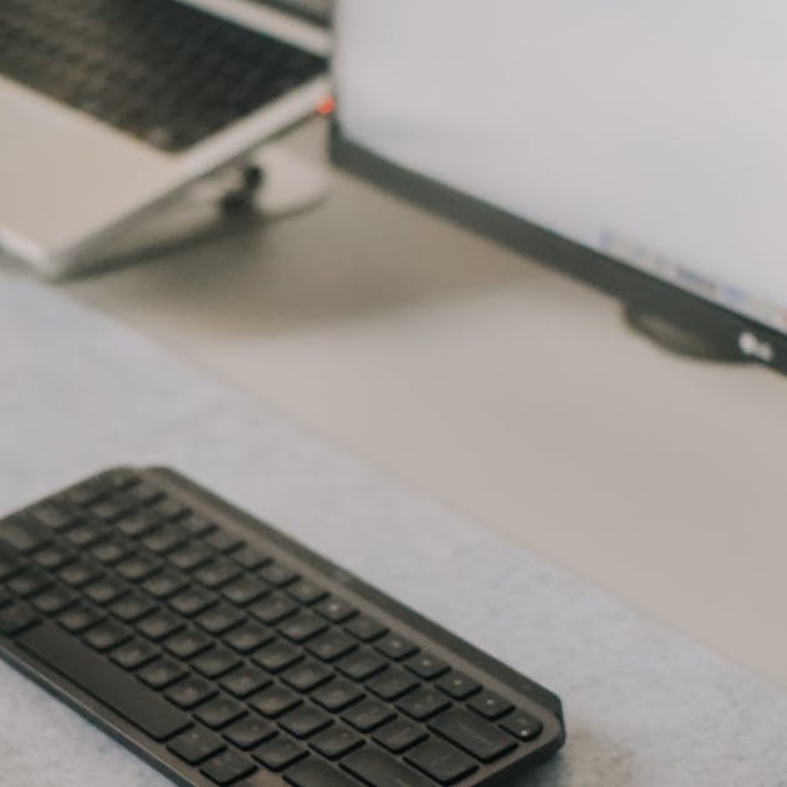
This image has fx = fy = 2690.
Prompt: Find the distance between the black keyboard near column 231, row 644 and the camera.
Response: About 121 cm.

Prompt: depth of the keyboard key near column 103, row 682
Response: About 119 cm.

